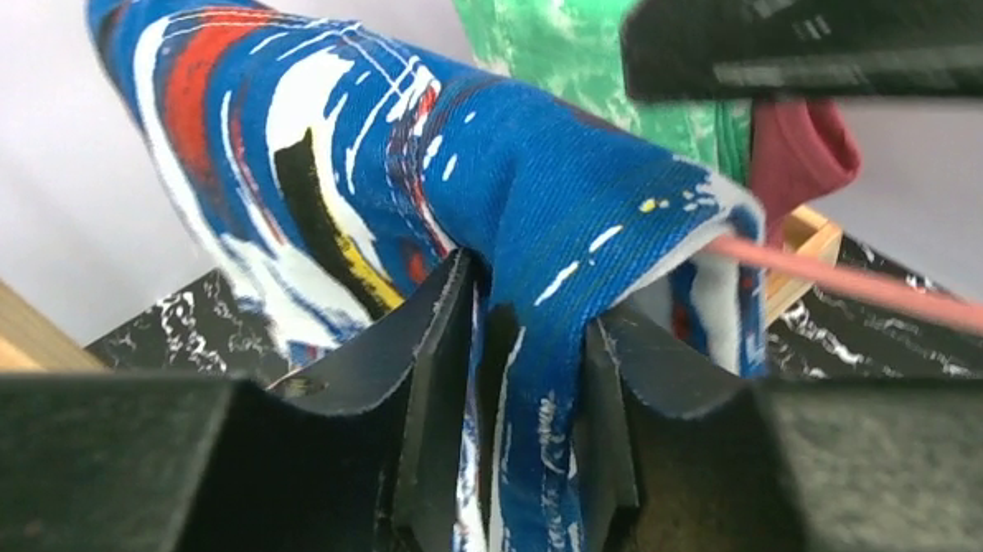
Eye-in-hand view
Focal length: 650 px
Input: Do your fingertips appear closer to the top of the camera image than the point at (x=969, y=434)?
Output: yes
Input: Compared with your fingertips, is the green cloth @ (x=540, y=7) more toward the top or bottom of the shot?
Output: top
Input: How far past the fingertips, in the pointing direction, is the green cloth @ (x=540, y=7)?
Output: 10.7 in
